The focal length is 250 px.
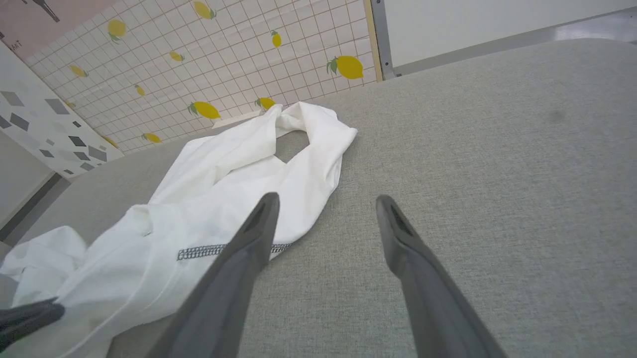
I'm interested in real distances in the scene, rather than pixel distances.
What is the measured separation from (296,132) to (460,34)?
0.91 m

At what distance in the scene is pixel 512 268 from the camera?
0.550 feet

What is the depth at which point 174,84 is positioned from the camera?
916 millimetres

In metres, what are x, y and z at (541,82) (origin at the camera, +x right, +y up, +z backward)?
(0.260, 0.112, -0.273)

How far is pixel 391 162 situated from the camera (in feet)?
0.86

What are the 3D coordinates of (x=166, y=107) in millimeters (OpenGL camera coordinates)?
(-623, 295, -994)

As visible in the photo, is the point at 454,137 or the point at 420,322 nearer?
the point at 420,322

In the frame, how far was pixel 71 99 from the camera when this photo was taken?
98.1cm

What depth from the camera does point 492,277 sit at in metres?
0.17

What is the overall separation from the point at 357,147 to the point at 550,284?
20.5 centimetres

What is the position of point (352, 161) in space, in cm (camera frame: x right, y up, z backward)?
(4.0, 1.9, -28.0)

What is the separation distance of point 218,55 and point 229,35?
3.30 inches

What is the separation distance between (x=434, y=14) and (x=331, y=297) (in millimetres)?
1020

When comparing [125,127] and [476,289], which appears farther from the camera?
[125,127]

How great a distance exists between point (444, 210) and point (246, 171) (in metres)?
0.22

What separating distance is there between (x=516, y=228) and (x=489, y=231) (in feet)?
0.06

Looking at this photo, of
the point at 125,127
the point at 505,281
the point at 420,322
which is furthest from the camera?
the point at 125,127

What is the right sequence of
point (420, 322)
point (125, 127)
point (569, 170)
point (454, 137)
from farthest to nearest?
point (125, 127) → point (454, 137) → point (569, 170) → point (420, 322)

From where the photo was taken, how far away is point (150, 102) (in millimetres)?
981

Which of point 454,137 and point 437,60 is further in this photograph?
point 437,60

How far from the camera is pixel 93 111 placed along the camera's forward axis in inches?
40.39

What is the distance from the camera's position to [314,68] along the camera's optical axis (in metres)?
0.84

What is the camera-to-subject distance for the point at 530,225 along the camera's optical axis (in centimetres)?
18.2
